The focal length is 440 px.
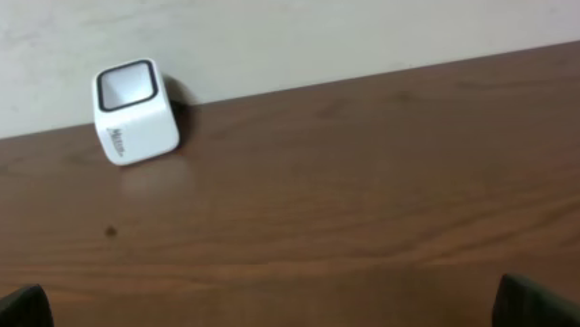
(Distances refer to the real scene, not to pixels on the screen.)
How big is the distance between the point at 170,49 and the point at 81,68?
132 mm

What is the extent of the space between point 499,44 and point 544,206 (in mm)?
293

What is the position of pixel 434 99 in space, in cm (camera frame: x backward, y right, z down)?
(-50.6, 16.2, -7.2)

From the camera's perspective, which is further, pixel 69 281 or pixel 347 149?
pixel 347 149

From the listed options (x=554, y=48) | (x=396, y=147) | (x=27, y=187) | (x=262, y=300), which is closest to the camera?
(x=262, y=300)

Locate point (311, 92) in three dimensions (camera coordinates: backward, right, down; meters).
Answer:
(-0.581, 0.027, -0.093)

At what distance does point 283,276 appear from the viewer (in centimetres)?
32.5

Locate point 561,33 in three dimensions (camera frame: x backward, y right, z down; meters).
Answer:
(-0.547, 0.328, -0.158)

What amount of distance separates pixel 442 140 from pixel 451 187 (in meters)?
0.075

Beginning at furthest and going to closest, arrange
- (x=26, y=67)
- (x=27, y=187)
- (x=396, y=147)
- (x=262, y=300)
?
(x=26, y=67)
(x=27, y=187)
(x=396, y=147)
(x=262, y=300)

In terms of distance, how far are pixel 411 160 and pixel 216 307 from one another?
0.222 metres

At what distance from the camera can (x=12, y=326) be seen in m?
0.077

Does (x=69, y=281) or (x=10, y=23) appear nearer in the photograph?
(x=69, y=281)

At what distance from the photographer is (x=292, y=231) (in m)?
0.364

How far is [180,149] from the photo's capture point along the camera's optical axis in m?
0.518

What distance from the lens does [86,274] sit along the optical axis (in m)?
0.363

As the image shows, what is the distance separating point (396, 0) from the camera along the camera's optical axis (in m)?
0.530

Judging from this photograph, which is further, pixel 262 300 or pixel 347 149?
pixel 347 149

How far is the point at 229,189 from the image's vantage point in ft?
1.416

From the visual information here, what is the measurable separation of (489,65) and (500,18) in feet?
0.187

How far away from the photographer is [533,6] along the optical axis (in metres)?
0.530

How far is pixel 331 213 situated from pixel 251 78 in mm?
282

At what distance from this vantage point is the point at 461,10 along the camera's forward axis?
0.535 metres
